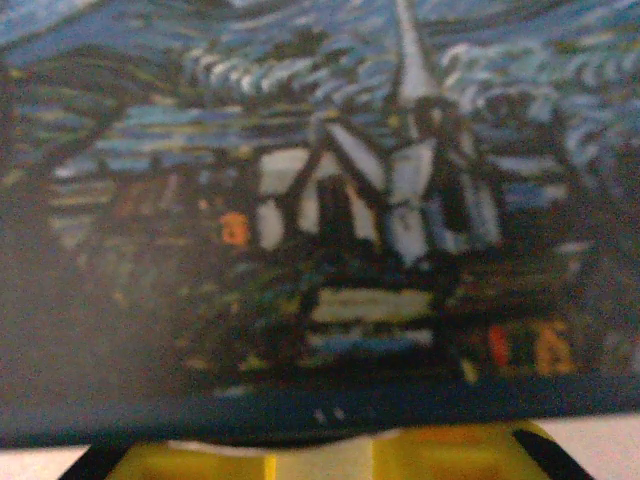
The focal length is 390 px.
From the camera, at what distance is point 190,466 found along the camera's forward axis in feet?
0.189

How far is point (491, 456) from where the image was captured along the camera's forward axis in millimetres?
57

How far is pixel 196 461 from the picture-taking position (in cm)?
5.8

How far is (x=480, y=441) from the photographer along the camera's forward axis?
2.33 inches

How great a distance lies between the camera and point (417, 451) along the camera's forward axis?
0.058m

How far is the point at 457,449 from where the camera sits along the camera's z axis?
0.058 meters
